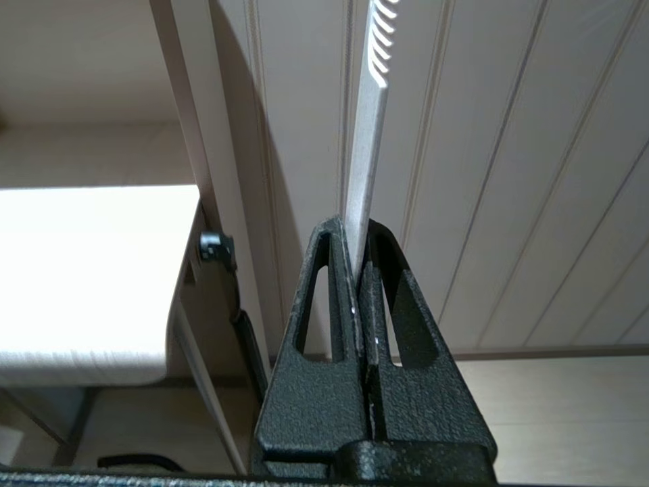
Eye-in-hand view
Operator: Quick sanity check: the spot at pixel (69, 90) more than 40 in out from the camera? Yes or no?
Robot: no
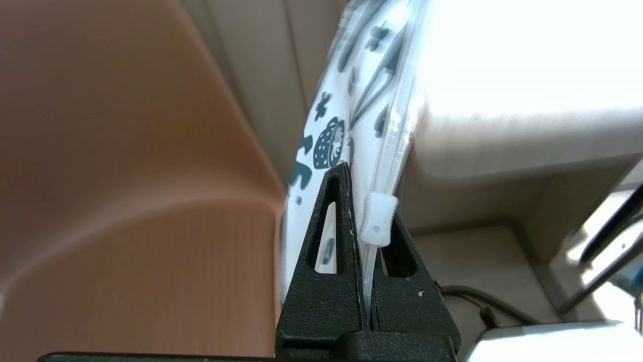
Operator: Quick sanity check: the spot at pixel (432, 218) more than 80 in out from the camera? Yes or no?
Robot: no
